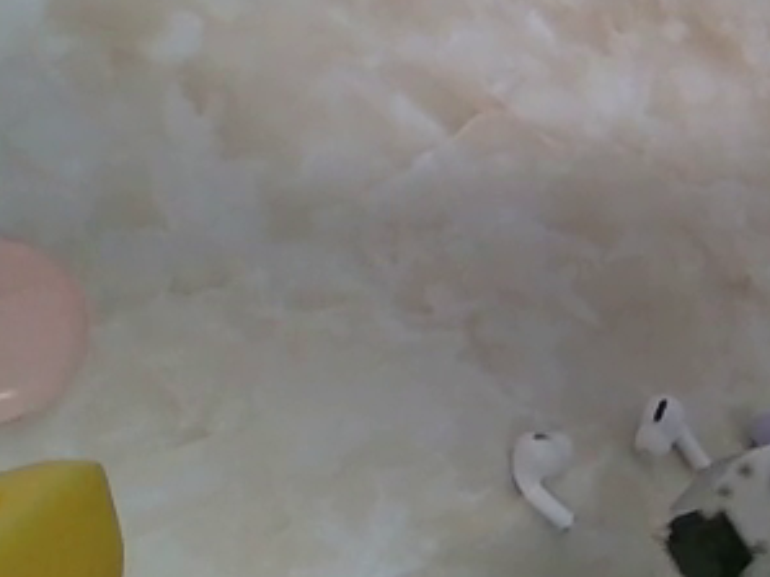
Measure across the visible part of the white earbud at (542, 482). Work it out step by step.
True size ~ 2.5 cm
Endpoints: (542, 433), (542, 513)
Size in pixels = 513 - 433 = 80 px
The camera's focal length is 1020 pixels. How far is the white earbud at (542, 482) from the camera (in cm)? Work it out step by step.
Distance = focal length * true size / size in pixels = 1020 * 2.5 / 80 = 31.9 cm
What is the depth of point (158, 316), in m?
0.30
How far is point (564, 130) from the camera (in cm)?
42.0
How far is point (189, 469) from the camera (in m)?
0.28
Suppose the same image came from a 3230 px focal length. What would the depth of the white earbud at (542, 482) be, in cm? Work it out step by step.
Distance = focal length * true size / size in pixels = 3230 * 2.5 / 80 = 100.9 cm
